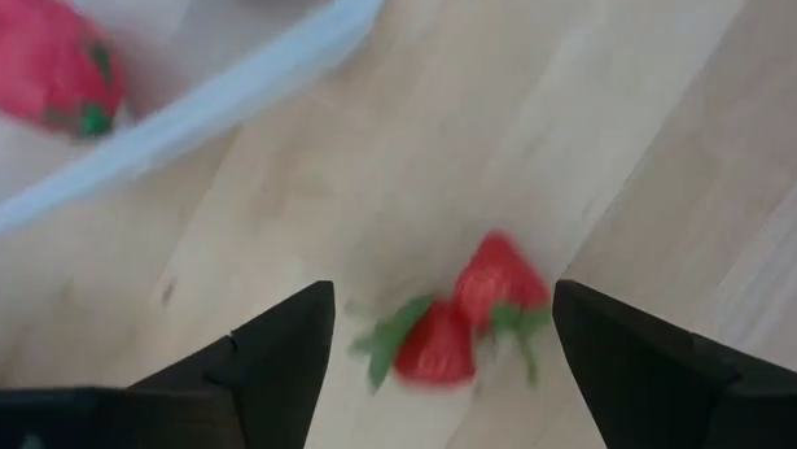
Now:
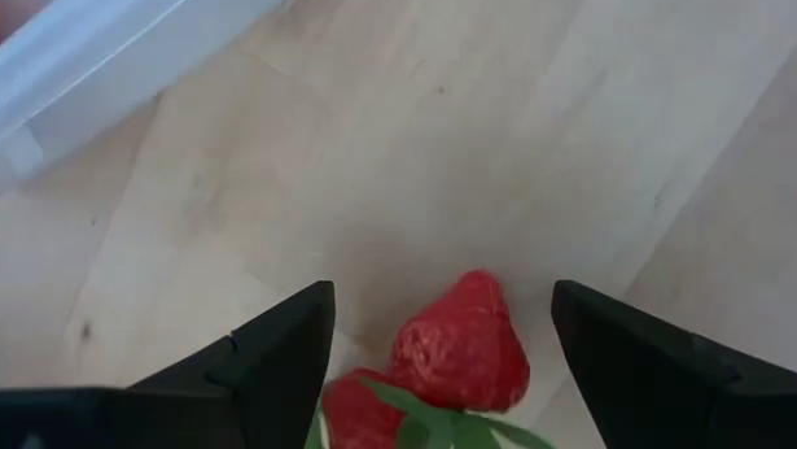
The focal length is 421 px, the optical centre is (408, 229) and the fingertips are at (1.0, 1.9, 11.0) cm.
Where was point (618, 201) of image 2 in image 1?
[558, 212]
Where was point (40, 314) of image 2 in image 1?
[132, 281]
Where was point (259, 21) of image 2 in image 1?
[323, 75]
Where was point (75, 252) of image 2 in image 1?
[165, 235]
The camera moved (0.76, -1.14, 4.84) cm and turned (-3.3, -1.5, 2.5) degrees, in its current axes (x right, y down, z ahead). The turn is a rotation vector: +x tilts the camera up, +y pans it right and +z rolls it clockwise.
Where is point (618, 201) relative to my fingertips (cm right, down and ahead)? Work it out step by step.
Match in image 1: (558, 212)
Lens distortion: small
Corrected for the turn = (558, 212) rotated by (3.3, 1.5, -2.5) degrees = (570, 180)
Parallax in x = 570 - 618 = -48 px
Pixels from centre = 570 - 408 = 162 px
Depth = (focal length * move right - pixels from centre * move ahead) / parallax = (421 * 0.76 - 162 * 4.84) / (-48) = (319.96 - 784.08) / (-48) = -464.12 / (-48) = 9.7 cm
Right of the camera = (x - centre x) * depth / focal length = (618 - 408) * 9.7 / 421 = 4.8 cm
Down from the camera = (y - centre y) * depth / focal length = (201 - 229) * 9.7 / 421 = -0.6 cm
Offset = (right, down, depth) - fingertips = (4.8, -0.6, 9.7) - (1.0, 1.9, 11.0) = (3.8, -2.5, -1.3) cm
Between the fingers? no
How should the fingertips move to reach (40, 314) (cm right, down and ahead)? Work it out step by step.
Match in image 1: (132, 281)
Lens distortion: small
Corrected for the turn = (132, 281) rotated by (3.3, 1.5, -2.5) degrees = (151, 267)
Parallax in x = 151 - 40 = 111 px
Pixels from centre = 151 - 408 = -257 px
Depth = (focal length * move right - pixels from centre * move ahead) / parallax = (421 * 0.76 - (-257) * 4.84) / 111 = (319.96 - (-1243.88)) / 111 = 1563.84 / 111 = 14.1 cm
Right of the camera: about -12.5 cm
Down from the camera: about 2.9 cm
Offset = (right, down, depth) - fingertips = (-12.5, 2.9, 14.1) - (1.0, 1.9, 11.0) = (-13.5, 1.0, 3.1) cm
Between the fingers? no
